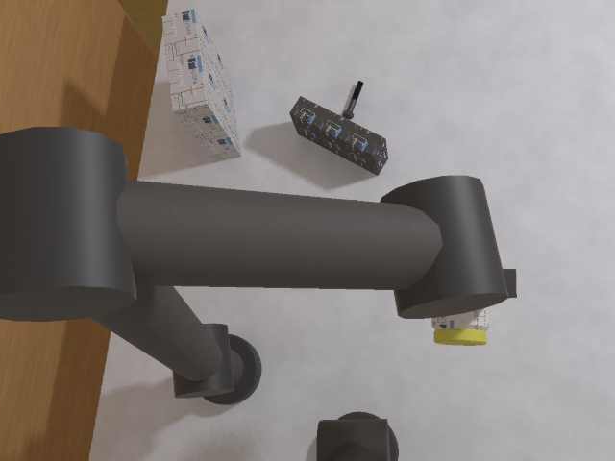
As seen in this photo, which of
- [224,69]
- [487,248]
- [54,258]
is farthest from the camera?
[224,69]

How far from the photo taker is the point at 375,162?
124.0 centimetres

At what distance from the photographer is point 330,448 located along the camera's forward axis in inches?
40.05

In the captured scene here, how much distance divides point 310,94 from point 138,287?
89.5 cm

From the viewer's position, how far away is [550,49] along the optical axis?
4.324ft

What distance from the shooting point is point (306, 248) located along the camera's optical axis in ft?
1.63

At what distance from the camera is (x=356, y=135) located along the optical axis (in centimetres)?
122.6

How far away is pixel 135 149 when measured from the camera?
173.0 cm

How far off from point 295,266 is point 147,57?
1409 mm

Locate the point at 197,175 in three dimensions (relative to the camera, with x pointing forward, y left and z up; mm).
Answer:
(1358, 210, 106)

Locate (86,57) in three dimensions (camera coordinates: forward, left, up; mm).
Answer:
(1470, 457, 359)

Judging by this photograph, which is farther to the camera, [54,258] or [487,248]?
[487,248]

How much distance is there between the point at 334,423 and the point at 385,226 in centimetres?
59.0

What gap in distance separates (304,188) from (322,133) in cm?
11.4

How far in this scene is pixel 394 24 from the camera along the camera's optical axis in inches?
54.39

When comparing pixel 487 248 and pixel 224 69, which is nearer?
pixel 487 248

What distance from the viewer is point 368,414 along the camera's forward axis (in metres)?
1.16

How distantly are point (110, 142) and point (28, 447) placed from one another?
1.08 meters

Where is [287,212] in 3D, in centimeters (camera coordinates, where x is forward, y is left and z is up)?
(49.6, 1.4, 1.2)

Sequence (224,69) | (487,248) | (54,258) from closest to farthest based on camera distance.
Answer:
(54,258) → (487,248) → (224,69)

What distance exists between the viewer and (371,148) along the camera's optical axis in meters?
1.22

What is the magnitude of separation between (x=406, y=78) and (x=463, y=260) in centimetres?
85.5
